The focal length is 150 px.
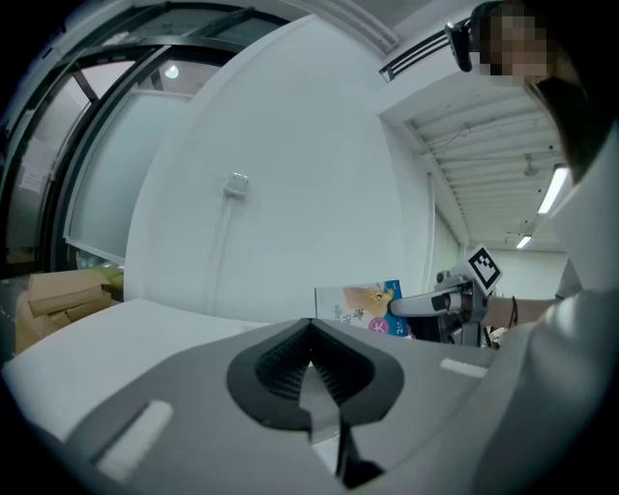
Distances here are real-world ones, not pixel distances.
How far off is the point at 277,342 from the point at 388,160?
1.416 metres

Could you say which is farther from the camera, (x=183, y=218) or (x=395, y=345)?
(x=183, y=218)

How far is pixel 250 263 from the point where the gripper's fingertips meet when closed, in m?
0.531

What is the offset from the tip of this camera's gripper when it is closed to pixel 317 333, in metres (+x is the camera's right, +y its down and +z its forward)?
(-0.002, 0.007, -0.017)

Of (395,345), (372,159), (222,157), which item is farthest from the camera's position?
(372,159)

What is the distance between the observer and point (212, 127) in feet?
1.538

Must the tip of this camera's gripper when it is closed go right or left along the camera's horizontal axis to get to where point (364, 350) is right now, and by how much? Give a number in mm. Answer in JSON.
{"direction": "right", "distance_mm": 19}

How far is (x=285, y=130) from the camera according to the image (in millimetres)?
628

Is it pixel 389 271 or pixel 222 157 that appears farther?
pixel 389 271

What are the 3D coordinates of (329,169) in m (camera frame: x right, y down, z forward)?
(0.115, -0.427, 0.749)

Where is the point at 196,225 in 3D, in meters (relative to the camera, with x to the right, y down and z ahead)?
(-0.429, -0.080, 0.479)

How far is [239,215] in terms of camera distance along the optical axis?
0.555 m

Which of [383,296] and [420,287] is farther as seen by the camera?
[420,287]

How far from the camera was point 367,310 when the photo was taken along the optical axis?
186 millimetres

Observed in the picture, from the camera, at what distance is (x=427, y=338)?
179mm

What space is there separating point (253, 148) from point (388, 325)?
30.23 inches

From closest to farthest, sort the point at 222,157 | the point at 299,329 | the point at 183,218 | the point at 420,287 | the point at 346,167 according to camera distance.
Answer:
the point at 299,329 → the point at 183,218 → the point at 222,157 → the point at 346,167 → the point at 420,287

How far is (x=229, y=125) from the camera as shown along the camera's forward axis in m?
0.505

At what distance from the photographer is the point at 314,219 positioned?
711 millimetres

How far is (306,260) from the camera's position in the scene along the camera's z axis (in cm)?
69.2

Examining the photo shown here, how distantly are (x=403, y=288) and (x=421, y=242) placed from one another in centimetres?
56.5

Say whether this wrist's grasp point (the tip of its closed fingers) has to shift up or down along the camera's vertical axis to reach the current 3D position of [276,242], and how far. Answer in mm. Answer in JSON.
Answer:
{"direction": "up", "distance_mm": 73}

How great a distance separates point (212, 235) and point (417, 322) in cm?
65.5

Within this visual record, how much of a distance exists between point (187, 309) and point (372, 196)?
1184mm

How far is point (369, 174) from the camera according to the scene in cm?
90.5

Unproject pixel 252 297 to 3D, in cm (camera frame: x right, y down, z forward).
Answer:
(-23.7, 21.7, 58.2)

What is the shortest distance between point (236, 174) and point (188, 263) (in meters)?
0.401
